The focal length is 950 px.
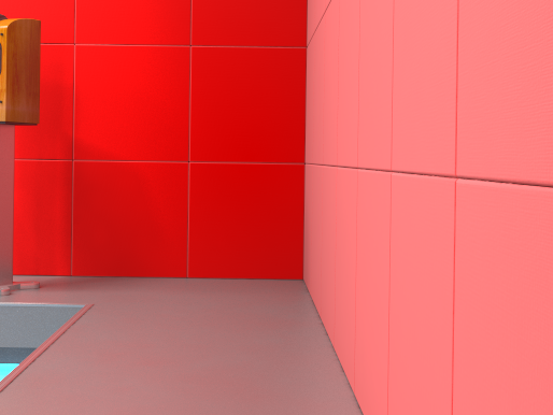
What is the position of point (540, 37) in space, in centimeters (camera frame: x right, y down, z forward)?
(22, -14, 78)

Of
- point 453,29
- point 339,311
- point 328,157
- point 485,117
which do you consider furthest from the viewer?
point 328,157

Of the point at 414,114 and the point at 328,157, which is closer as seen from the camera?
the point at 414,114

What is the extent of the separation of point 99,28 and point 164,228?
0.90 m

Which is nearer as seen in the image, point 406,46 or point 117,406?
point 406,46

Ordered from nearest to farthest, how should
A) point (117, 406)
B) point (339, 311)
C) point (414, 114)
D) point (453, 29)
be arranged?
point (453, 29)
point (414, 114)
point (117, 406)
point (339, 311)

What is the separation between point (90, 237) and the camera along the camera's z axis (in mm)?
4093

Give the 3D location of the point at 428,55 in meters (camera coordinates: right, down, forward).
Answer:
(0.20, -0.20, 1.28)

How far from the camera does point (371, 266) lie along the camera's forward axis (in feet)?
6.07

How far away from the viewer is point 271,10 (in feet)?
13.3

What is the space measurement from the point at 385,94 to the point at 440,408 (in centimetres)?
66

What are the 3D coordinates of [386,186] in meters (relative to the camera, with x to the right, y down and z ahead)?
(0.19, -0.04, 1.66)

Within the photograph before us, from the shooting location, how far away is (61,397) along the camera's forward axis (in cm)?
206

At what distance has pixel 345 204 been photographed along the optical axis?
92.6 inches

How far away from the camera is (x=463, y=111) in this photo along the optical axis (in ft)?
3.51

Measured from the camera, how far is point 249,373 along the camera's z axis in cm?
232

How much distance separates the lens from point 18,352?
3.52 m

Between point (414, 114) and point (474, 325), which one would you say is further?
point (414, 114)

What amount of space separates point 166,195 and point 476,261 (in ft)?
10.4

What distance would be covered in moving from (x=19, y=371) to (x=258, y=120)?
80.0 inches

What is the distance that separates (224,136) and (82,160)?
62 centimetres

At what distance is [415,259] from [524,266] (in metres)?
0.53

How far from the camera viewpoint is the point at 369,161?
1896 mm
